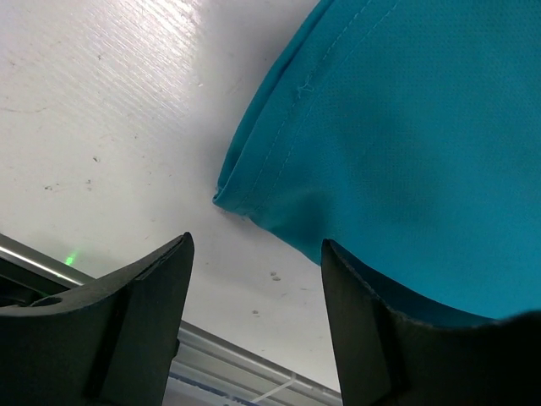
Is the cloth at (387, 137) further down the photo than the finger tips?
no
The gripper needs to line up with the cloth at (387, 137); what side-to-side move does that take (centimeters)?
right by 5.6
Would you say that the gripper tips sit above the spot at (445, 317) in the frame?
yes
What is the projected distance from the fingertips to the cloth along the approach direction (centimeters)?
3.2
